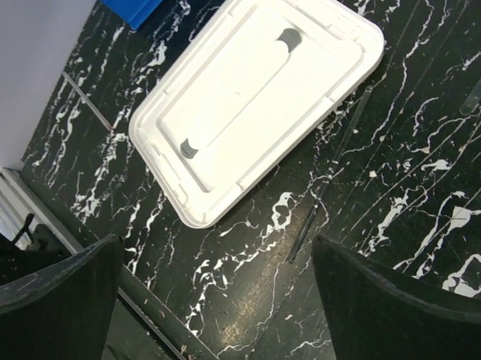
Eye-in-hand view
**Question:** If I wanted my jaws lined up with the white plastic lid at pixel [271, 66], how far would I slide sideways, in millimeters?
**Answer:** Roughly 62 mm right for the white plastic lid at pixel [271, 66].

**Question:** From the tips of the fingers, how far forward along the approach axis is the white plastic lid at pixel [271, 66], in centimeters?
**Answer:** 29.4 cm along the approach axis.

